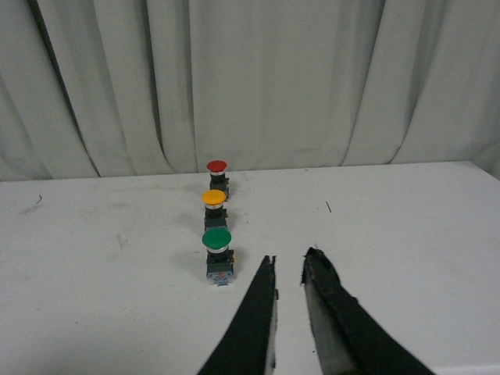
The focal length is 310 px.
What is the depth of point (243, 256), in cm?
48.4
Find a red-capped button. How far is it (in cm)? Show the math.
Position in the image: (216, 166)
Edge pixels: (206, 166), (226, 166)
Span in pixels = 226 - 206 = 20 px
Physical span: about 3.9 cm
Distance = focal length * physical span / span in pixels = 310 * 3.9 / 20 = 60.5 cm
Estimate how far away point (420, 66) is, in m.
0.612
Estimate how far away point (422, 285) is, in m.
0.428
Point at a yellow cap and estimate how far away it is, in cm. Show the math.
Position in the image: (212, 197)
Edge pixels: (201, 197), (225, 197)
Span in pixels = 225 - 201 = 24 px
Physical span: about 3.7 cm
Distance = focal length * physical span / span in pixels = 310 * 3.7 / 24 = 47.8 cm
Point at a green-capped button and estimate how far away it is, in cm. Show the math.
Position in the image: (216, 238)
Edge pixels: (202, 238), (230, 238)
Span in pixels = 230 - 202 = 28 px
Physical span: about 3.7 cm
Distance = focal length * physical span / span in pixels = 310 * 3.7 / 28 = 41.0 cm
